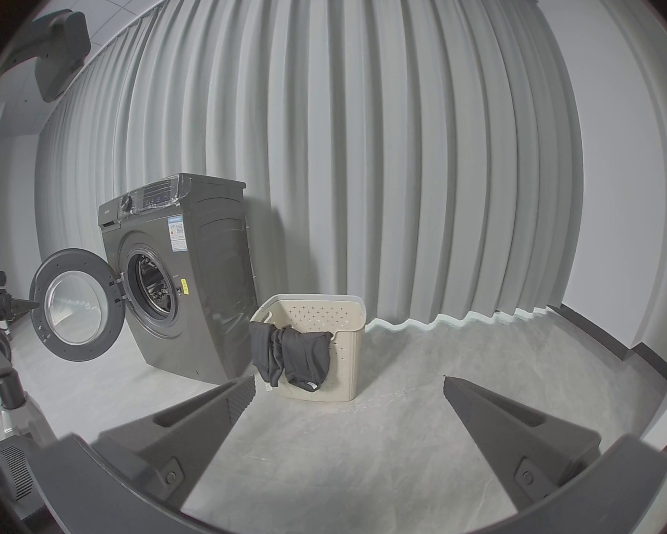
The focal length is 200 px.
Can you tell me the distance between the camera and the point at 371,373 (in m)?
0.828

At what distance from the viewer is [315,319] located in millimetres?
853

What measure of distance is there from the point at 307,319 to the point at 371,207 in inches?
24.72

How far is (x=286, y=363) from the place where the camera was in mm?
582

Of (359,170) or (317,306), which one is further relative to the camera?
(359,170)

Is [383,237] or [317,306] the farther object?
[383,237]

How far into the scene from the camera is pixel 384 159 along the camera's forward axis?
95.5cm

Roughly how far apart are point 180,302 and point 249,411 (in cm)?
48.7

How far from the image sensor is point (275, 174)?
100.8 centimetres

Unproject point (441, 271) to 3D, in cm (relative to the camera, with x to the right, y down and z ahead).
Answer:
(61.4, 2.1, 106.1)

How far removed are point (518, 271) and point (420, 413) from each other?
1108 mm

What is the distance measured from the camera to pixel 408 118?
2.764ft

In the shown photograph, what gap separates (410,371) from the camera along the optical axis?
811mm

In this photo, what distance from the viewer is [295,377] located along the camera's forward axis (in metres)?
0.596

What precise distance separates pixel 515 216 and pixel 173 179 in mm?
1633

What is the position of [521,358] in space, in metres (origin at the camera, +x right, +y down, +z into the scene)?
(0.990, 0.474, 0.742)

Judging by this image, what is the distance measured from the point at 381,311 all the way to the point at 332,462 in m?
0.860

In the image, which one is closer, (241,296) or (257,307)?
(241,296)

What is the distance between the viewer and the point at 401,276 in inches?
42.58

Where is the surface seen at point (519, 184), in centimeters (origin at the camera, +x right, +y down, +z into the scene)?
(108.1, -50.0, 85.6)

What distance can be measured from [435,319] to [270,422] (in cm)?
110.4
